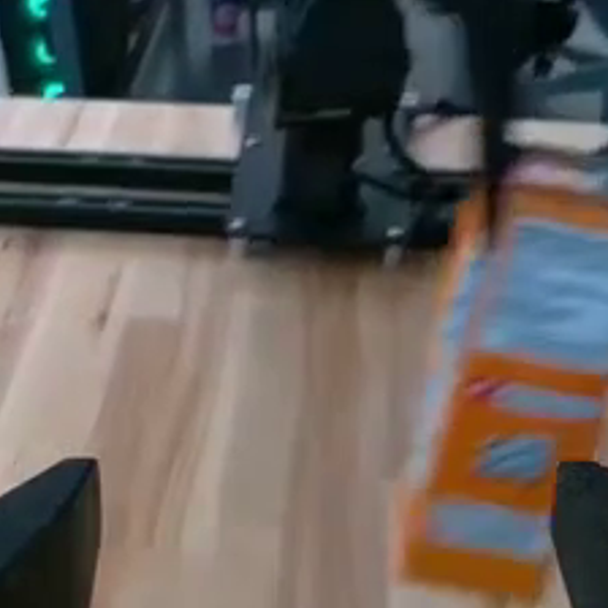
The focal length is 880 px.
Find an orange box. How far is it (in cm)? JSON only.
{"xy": [552, 286], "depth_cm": 21.5}
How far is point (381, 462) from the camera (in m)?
0.486
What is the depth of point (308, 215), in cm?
61.1
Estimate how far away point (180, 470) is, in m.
0.482
